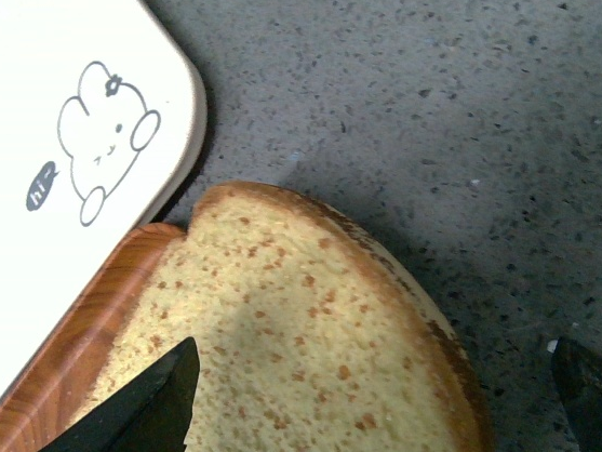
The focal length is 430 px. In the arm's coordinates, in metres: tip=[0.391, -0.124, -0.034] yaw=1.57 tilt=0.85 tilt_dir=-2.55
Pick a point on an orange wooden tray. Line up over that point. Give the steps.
Orange wooden tray: at (34, 413)
Where the gripper would land: (365, 347)
Gap right in the image ≈ -0.191 m
Gap up in the image ≈ -0.043 m
Image right, in the arm's axes = (cos(yaw), sin(yaw)) = (cos(1.57), sin(1.57)) = (0.001, 1.000)
Image up, in the arm's axes = (-sin(yaw), cos(yaw)) = (-1.000, 0.001)
Move = gap right × image right + gap up × image up = -0.191 × (0.001, 1.000) + (-0.043) × (-1.000, 0.001) = (0.043, -0.191) m
Goal = tip + move = (0.391, -0.124) + (0.043, -0.191) = (0.434, -0.315) m
Distance to move = √(0.043² + (-0.191)²) = 0.196 m
Lined up before the move (within 0.02 m)? 0.196 ≥ 0.02, so no
